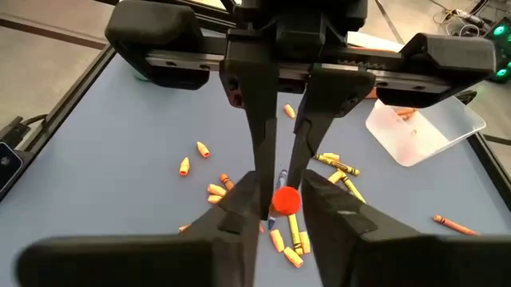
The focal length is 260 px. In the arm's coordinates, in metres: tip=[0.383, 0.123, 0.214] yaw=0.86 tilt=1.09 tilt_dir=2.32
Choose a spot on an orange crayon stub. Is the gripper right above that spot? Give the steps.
Orange crayon stub: pixel (203, 148)
Spot straight below the gripper: (269, 206)
Gap right in the picture ~ -0.044 m
Gap up in the picture ~ 0.176 m
Picture right, in the arm's axes = (cos(yaw), sin(yaw)) = (cos(0.86), sin(0.86)) = (0.652, 0.758)
Picture up, in the arm's axes = (-sin(yaw), cos(yaw)) = (-0.758, 0.652)
Move = gap right * picture right + gap up * picture up = -0.044 * (0.652, 0.758) + 0.176 * (-0.758, 0.652) = (-0.162, 0.081) m
New position = tip + move = (0.383, 0.123) + (-0.162, 0.081) = (0.221, 0.204) m
Distance to move = sqrt((-0.162)**2 + 0.081**2) = 0.181 m
Lined up (within 0.02 m)? 0.181 >= 0.02, so no
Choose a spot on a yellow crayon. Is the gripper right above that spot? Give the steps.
Yellow crayon: pixel (348, 183)
Spot straight below the gripper: (269, 206)
Gap right in the picture ~ 0.177 m
Gap up in the picture ~ 0.153 m
Picture right, in the arm's axes = (cos(yaw), sin(yaw)) = (cos(0.86), sin(0.86)) = (0.652, 0.758)
Picture up, in the arm's axes = (-sin(yaw), cos(yaw)) = (-0.758, 0.652)
Move = gap right * picture right + gap up * picture up = 0.177 * (0.652, 0.758) + 0.153 * (-0.758, 0.652) = (-0.001, 0.234) m
New position = tip + move = (0.383, 0.123) + (-0.001, 0.234) = (0.382, 0.357) m
Distance to move = sqrt((-0.001)**2 + 0.234**2) = 0.234 m
Lined up (within 0.02 m)? 0.234 >= 0.02, so no
